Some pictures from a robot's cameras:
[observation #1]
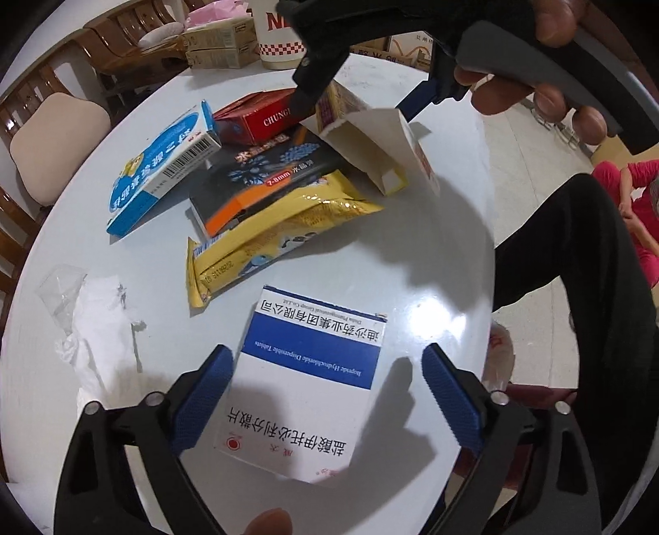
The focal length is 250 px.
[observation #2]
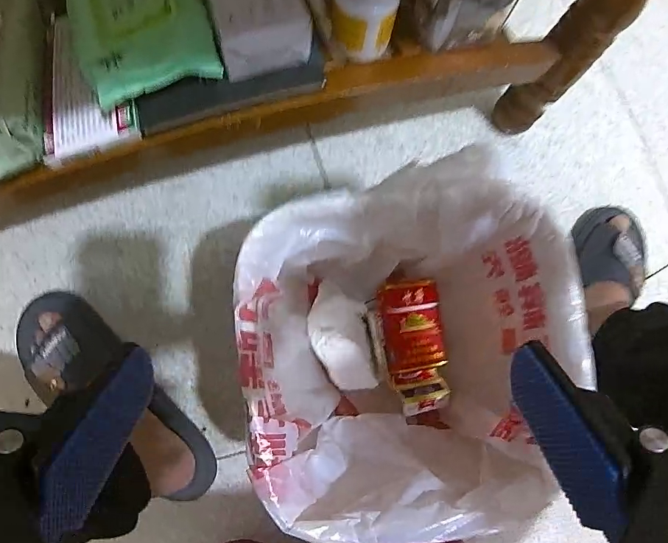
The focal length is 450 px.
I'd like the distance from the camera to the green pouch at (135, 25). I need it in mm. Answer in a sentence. From the viewpoint of this photo, the green pouch at (135, 25) is 269 millimetres away.
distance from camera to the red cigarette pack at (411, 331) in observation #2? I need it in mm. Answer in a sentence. As far as I can tell, the red cigarette pack at (411, 331) in observation #2 is 434 millimetres from the camera.
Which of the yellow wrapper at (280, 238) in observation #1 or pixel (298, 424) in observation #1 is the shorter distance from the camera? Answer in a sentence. From the camera's viewpoint, the closer of the yellow wrapper at (280, 238) in observation #1 and pixel (298, 424) in observation #1 is pixel (298, 424) in observation #1.
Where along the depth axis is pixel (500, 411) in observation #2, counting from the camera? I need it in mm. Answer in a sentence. The camera is separated from pixel (500, 411) in observation #2 by 360 millimetres.
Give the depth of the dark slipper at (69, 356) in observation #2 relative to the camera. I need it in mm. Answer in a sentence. Seen from the camera, the dark slipper at (69, 356) in observation #2 lies at a depth of 395 millimetres.
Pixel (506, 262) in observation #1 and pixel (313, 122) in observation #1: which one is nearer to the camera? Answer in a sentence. Depth-wise, of pixel (506, 262) in observation #1 and pixel (313, 122) in observation #1, the nearer is pixel (313, 122) in observation #1.
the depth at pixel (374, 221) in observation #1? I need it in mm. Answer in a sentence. Looking through the camera, pixel (374, 221) in observation #1 is about 157 millimetres away.
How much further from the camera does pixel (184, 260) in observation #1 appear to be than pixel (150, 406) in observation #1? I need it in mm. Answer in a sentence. Pixel (184, 260) in observation #1 is more remote from the camera than pixel (150, 406) in observation #1 by 85 millimetres.
